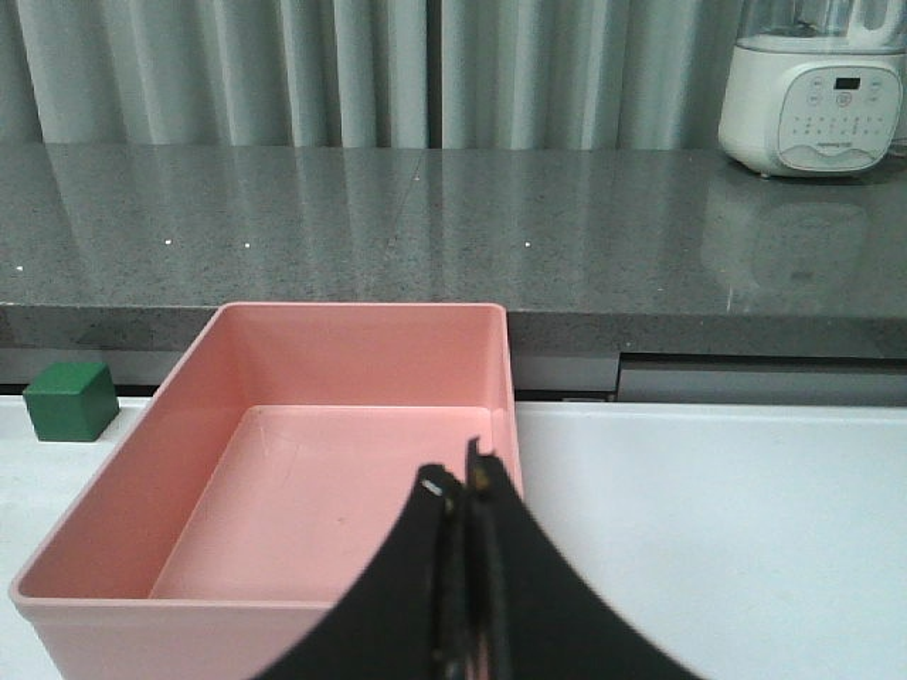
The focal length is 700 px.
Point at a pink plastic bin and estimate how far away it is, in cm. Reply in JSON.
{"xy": [257, 485], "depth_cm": 53.3}
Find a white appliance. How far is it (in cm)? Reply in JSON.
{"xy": [814, 92], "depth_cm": 88.2}
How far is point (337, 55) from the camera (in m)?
1.12
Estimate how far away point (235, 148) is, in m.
1.11
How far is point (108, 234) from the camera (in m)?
0.76
